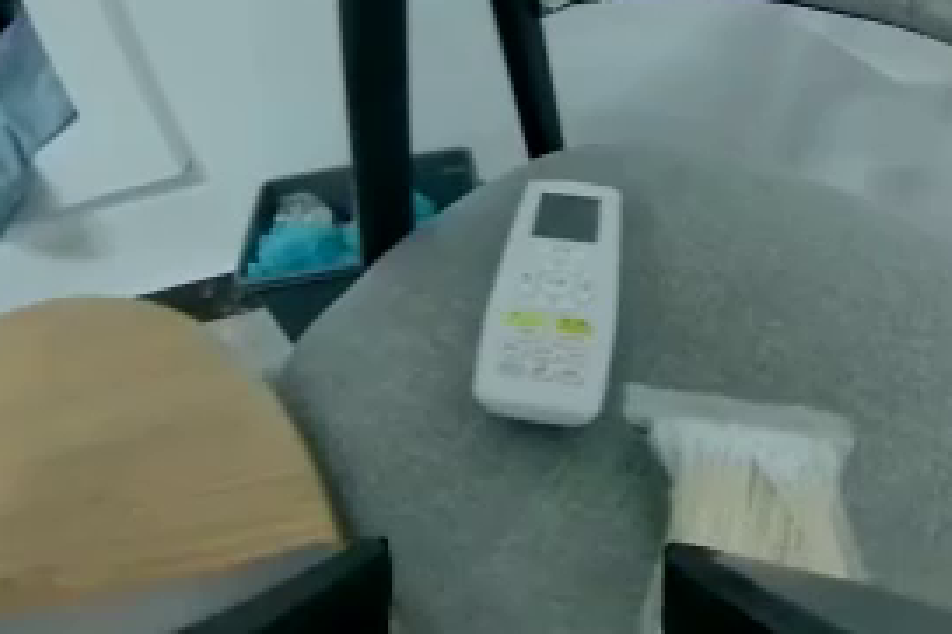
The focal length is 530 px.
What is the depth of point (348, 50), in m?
0.24
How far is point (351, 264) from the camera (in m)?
0.51
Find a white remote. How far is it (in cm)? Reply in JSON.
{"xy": [547, 302], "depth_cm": 22.3}
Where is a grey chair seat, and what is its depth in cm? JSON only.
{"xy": [950, 394], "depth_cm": 21.0}
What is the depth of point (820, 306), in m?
0.25
